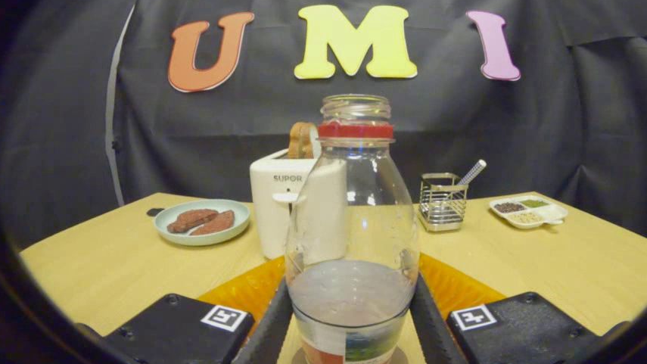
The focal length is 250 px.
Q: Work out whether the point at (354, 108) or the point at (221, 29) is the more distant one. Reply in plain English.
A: Of the point at (354, 108) and the point at (221, 29), the more distant from the viewpoint is the point at (221, 29).
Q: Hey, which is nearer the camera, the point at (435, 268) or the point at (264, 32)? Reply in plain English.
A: Comparing the point at (435, 268) with the point at (264, 32), the nearer to the camera is the point at (435, 268).
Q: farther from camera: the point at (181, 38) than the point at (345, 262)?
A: yes
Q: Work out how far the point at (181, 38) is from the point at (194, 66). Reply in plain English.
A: The 3D distance between the point at (181, 38) and the point at (194, 66) comes to 16.9 cm.
